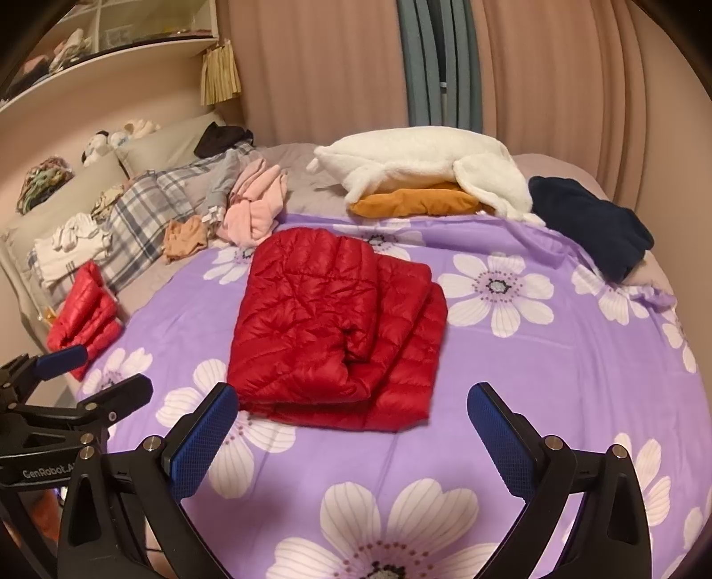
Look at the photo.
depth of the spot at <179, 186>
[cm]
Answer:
92.4 cm
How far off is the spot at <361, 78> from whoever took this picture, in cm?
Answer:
103.9 cm
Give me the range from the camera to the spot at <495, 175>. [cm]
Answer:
55.0 cm
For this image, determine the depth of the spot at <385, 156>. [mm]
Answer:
591 mm
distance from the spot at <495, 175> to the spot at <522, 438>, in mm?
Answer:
666 mm
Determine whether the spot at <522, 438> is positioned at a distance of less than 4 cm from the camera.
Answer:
no
